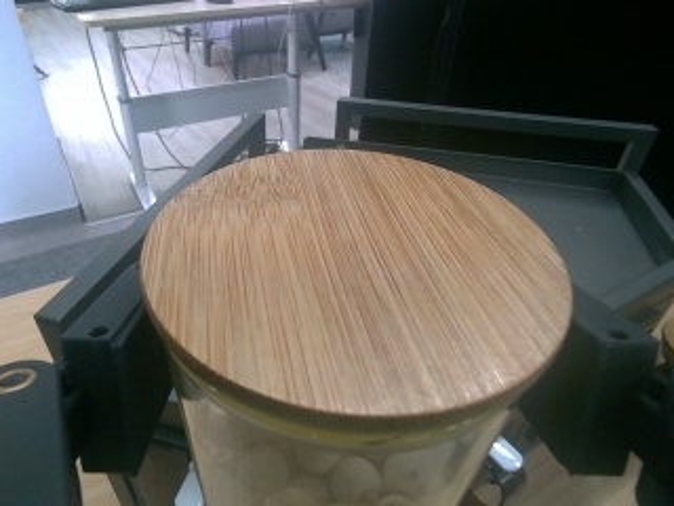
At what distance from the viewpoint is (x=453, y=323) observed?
6.4 cm

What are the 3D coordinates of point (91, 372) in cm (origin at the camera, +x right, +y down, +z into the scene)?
(-3.7, 1.8, 6.6)

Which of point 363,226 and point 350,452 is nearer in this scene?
point 350,452

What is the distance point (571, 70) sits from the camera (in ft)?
3.656

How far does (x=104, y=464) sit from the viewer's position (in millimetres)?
70

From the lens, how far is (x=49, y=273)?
1.401m

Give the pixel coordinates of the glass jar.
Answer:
[344, 464]

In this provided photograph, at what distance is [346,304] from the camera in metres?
0.065

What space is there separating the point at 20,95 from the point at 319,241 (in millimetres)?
1871

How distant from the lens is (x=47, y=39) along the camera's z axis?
3097 millimetres

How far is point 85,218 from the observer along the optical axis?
173.7 centimetres

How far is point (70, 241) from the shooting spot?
159.1 cm

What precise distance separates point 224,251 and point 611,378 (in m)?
0.062

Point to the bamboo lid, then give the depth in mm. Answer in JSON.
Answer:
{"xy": [354, 285], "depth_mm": 68}

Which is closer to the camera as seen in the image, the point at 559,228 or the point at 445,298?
the point at 445,298

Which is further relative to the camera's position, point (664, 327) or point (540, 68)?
point (540, 68)

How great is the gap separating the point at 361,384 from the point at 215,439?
1.02 inches

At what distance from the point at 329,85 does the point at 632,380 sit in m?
3.295

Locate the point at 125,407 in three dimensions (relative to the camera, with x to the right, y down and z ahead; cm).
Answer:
(-3.3, 2.4, 6.8)
